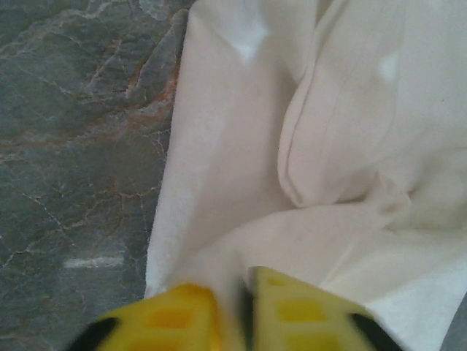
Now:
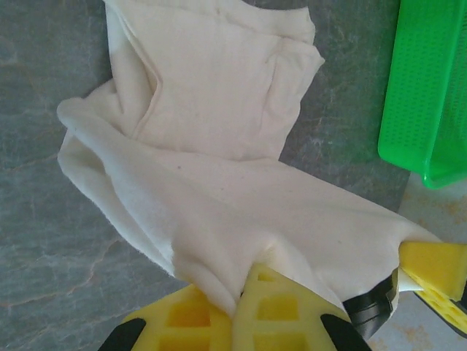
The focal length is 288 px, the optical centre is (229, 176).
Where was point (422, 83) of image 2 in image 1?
out of view
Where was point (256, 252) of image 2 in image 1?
moved
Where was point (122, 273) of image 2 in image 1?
out of view
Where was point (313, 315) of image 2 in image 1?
on the gripper
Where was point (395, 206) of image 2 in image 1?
out of view
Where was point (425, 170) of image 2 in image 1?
out of view
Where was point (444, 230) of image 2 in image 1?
out of view
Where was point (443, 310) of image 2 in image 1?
out of view
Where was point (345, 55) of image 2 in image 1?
out of view
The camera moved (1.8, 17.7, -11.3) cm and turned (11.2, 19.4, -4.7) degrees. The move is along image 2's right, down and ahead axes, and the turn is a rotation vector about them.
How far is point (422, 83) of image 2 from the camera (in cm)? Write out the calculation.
Match in image 1: out of view, so can't triangulate
Estimated depth ≈ 41.9 cm
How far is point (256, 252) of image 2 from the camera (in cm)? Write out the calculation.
Match in image 1: it moved, so can't triangulate
Estimated depth ≈ 8.9 cm
